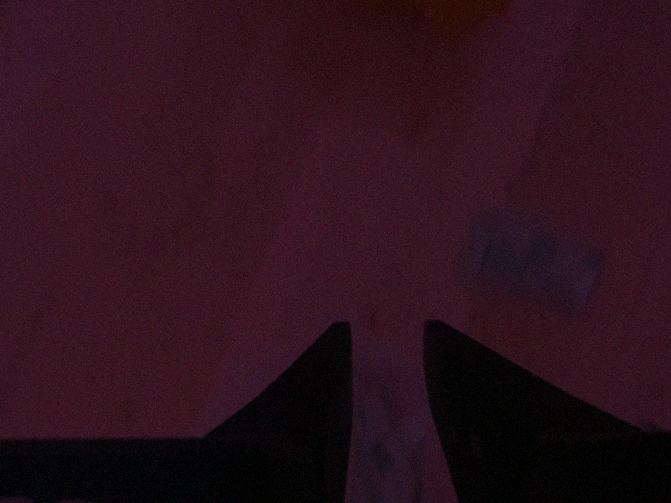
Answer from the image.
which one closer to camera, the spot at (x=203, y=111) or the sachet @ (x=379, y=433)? sachet @ (x=379, y=433)
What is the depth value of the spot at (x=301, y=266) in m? 0.212
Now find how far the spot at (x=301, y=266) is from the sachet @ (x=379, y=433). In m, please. 0.082
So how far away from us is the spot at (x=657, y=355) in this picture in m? 0.191
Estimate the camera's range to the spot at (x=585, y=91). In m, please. 0.212
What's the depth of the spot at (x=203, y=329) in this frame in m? 0.212
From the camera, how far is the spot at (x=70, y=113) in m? 0.237
